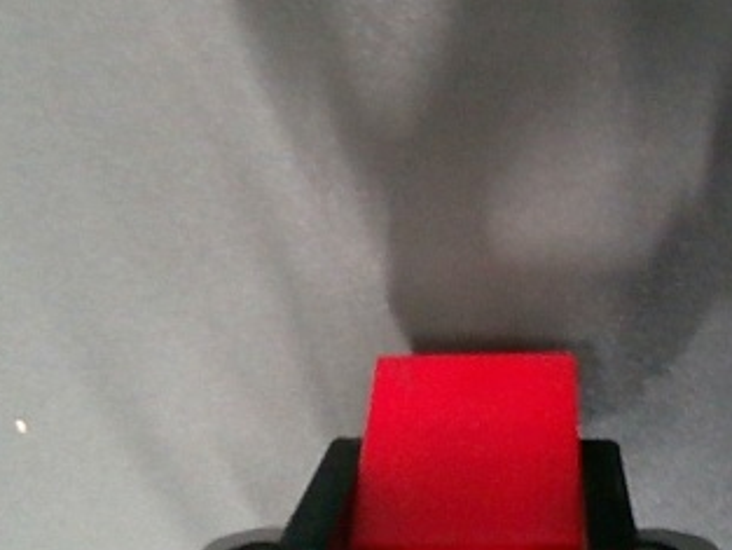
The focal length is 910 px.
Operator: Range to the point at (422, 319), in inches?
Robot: 6.6
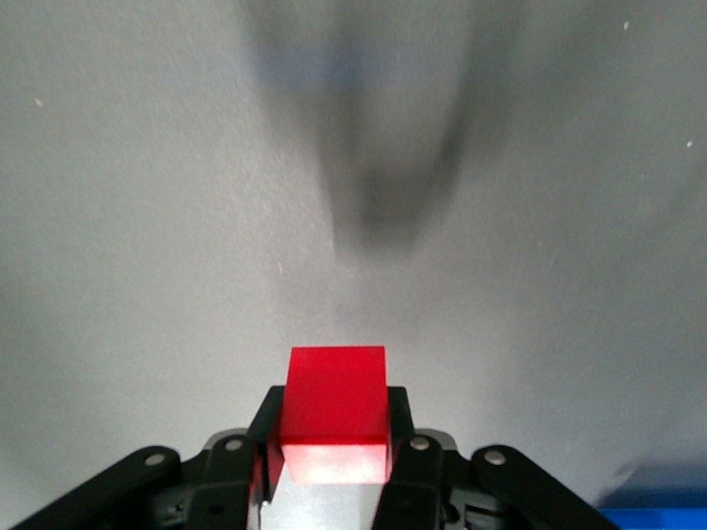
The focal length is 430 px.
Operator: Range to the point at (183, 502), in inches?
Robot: 4.1
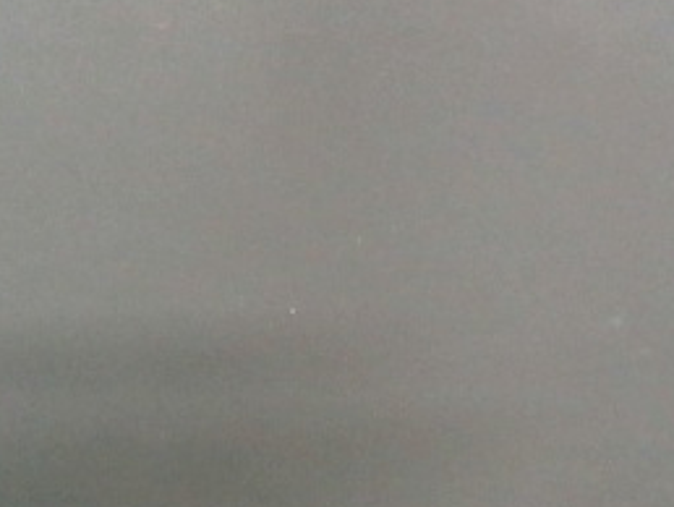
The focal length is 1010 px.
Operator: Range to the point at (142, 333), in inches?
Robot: 24.2
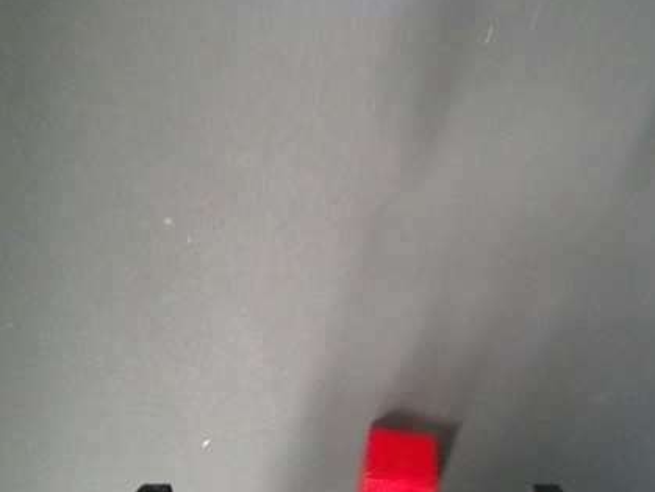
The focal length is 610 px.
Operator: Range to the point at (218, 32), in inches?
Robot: 10.2
